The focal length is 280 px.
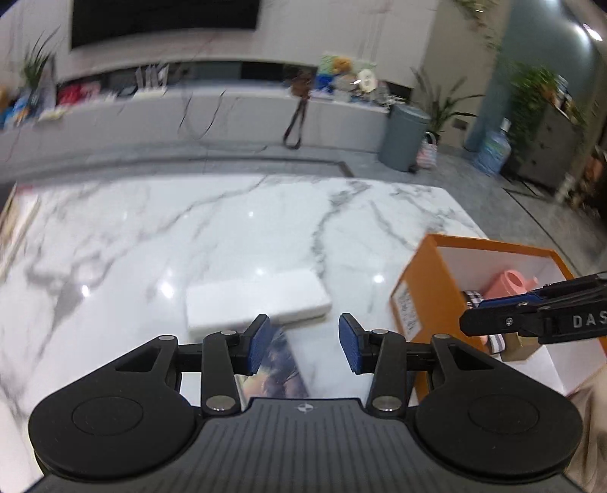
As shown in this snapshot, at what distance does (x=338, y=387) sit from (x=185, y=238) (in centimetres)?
28.0

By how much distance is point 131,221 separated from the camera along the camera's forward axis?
38.4 centimetres

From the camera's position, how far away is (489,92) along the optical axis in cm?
178.5

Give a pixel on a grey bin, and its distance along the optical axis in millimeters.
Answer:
(404, 137), 1538 millimeters

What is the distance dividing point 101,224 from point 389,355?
458mm

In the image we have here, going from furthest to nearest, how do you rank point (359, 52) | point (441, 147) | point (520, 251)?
point (441, 147) > point (359, 52) > point (520, 251)

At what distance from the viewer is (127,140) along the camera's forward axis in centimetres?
137.7

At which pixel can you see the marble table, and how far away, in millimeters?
(190, 235), 384 millimeters

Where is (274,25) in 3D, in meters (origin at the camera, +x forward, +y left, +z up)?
(1.295, 0.180, 1.382)

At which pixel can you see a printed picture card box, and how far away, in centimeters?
(279, 364), 24.7 centimeters

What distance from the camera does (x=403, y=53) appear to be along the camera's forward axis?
1.529 m

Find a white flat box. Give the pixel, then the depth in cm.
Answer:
(258, 302), 28.8 cm

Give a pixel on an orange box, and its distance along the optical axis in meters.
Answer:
[429, 288], 0.245 meters

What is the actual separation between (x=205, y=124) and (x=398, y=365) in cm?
169.2

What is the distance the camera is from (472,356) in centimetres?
7.6

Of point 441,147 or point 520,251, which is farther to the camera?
point 441,147

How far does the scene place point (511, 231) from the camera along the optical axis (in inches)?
56.72

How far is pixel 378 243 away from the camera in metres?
0.440

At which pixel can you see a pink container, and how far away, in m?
(510, 284), 0.306 m

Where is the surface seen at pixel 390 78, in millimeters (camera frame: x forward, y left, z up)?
(1669, -609, 1243)

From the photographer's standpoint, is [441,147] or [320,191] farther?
[441,147]

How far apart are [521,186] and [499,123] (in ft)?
2.271

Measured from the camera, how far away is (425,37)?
1440 millimetres
